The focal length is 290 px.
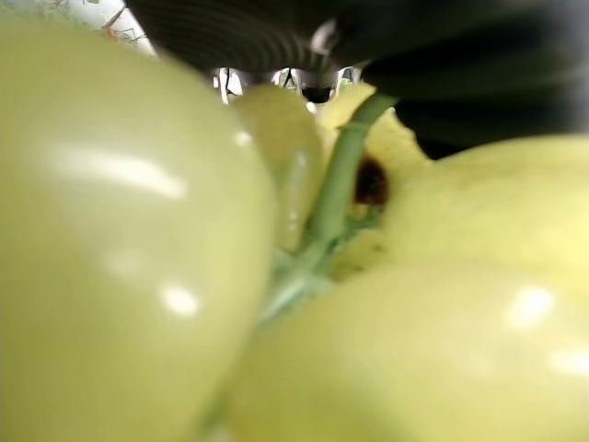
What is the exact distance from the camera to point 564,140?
0.067 meters

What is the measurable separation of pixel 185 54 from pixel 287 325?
0.077 meters

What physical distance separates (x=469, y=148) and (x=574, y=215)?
28 mm

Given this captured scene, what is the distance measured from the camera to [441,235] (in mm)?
62

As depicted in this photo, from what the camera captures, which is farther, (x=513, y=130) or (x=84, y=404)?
(x=513, y=130)

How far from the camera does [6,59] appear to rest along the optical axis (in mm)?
45

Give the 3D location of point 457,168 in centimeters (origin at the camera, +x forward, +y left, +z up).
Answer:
(6.8, -3.7, 1.6)

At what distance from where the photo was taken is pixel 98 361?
0.043 metres

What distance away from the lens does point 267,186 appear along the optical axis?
0.063 metres

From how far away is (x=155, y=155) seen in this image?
46 mm

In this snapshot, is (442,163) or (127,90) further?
(442,163)

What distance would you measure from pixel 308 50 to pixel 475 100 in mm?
39

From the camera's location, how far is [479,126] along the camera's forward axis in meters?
0.065

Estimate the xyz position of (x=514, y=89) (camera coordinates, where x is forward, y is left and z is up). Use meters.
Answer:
(0.056, -0.041, 0.029)

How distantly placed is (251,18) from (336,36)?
0.77 inches

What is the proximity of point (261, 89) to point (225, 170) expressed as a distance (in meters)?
0.040

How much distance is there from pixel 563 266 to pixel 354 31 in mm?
68

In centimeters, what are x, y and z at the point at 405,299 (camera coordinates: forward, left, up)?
(5.7, -2.1, -1.2)

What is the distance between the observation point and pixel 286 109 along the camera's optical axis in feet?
0.250

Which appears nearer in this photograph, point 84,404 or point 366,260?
point 84,404

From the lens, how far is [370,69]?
65 millimetres
